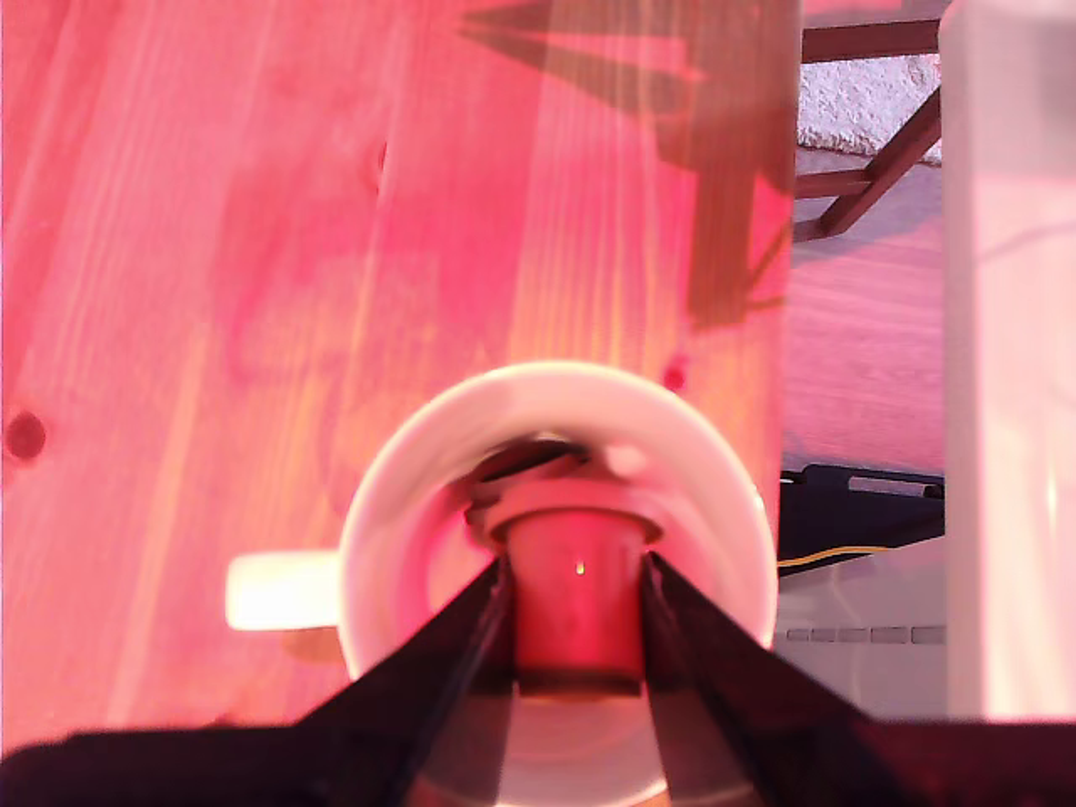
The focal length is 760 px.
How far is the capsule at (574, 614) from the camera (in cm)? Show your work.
Real size ≈ 3.0 cm
Endpoints: (574, 479), (574, 696)
Size in the image = 696 − 479 = 217 px
Depth = focal length × real size ÷ size in the image = 760 × 3.0 ÷ 217 = 10.5 cm
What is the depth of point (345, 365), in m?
0.227
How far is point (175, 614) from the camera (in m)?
0.210
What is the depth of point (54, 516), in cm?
21.4
